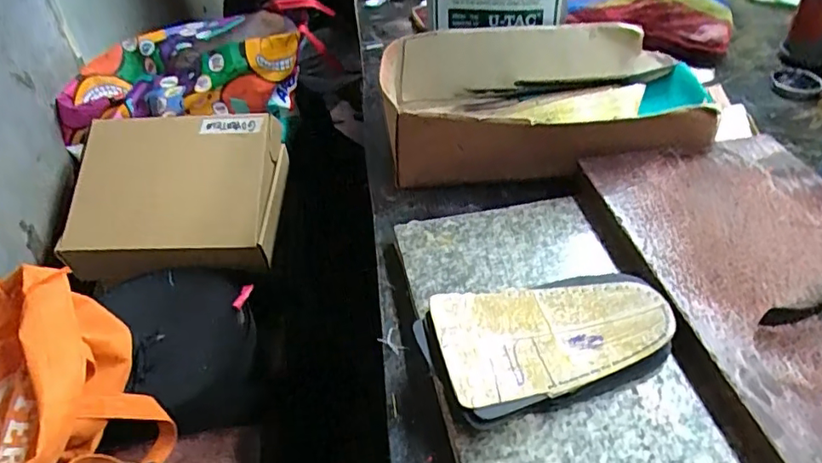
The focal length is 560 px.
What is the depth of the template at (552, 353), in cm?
35.6
